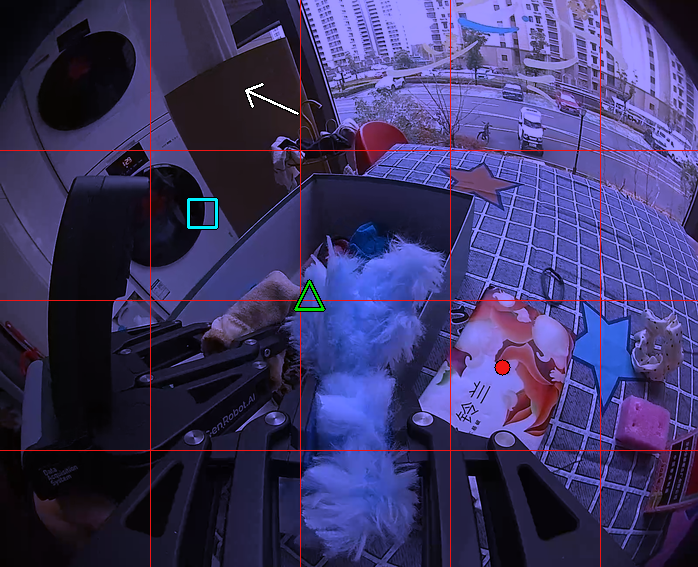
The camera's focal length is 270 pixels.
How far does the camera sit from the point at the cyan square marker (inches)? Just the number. 45.5
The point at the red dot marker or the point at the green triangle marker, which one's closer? point at the green triangle marker
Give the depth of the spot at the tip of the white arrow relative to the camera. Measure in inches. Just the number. 32.1
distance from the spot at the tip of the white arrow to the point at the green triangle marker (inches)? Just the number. 46.8
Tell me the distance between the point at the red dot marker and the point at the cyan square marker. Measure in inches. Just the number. 54.7
